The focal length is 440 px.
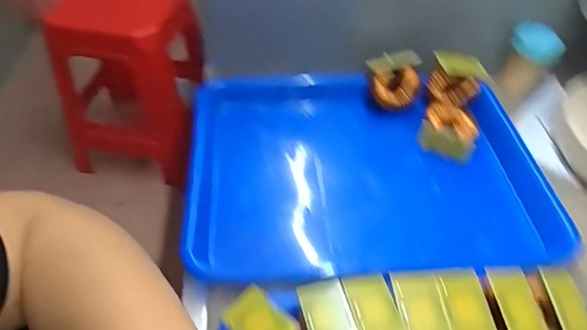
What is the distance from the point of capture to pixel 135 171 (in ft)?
4.351

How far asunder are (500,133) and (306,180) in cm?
20.8

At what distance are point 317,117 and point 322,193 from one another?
99 millimetres

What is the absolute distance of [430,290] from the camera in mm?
290

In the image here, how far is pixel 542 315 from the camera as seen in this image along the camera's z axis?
0.289 m

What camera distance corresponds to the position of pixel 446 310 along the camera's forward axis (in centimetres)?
28.3

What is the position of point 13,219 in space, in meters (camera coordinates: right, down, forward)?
(-0.163, 0.032, 0.255)

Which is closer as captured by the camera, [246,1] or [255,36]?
[246,1]

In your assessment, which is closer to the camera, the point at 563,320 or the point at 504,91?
the point at 563,320

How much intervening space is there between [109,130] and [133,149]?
0.276 feet

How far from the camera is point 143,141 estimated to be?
4.162 feet

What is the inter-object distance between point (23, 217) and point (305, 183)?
24.2cm

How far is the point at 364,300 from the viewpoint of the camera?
29.5cm

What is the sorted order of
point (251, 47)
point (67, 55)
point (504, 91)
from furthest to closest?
point (67, 55)
point (251, 47)
point (504, 91)

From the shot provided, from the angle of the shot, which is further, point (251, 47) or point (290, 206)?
point (251, 47)

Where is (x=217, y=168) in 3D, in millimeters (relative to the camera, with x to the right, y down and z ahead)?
(-74, 3, 422)

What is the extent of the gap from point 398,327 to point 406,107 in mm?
276

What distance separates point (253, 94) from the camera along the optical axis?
48.8cm

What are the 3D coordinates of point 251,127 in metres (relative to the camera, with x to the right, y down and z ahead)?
(-0.045, -0.040, 0.472)

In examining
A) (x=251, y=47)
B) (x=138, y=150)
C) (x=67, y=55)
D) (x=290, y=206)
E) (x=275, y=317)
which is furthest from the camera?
(x=138, y=150)

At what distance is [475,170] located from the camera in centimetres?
44.9

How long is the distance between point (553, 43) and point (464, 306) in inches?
14.02

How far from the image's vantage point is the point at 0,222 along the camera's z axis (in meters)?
0.252
